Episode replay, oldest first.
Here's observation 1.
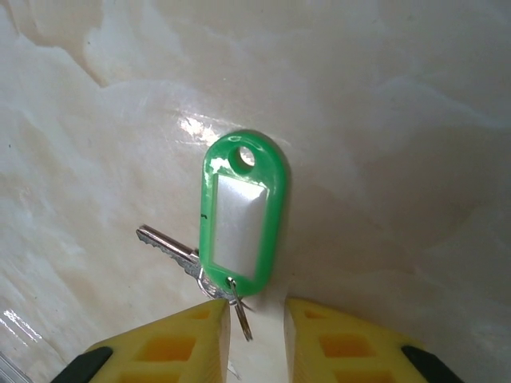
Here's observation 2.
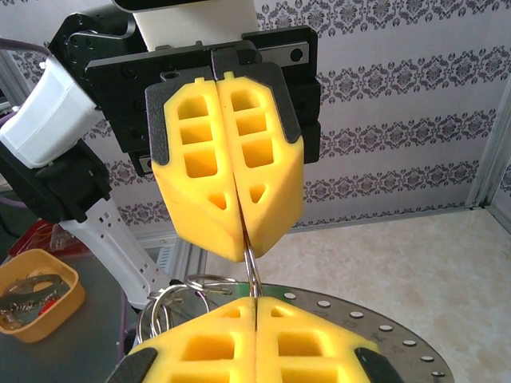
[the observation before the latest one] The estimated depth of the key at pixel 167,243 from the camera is 0.103m.
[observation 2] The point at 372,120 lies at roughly 0.701m from the camera.
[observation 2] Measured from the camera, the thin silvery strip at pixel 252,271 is 0.096m away.
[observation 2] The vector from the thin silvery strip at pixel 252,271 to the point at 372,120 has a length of 0.687m.
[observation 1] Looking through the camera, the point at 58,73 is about 0.094m away.
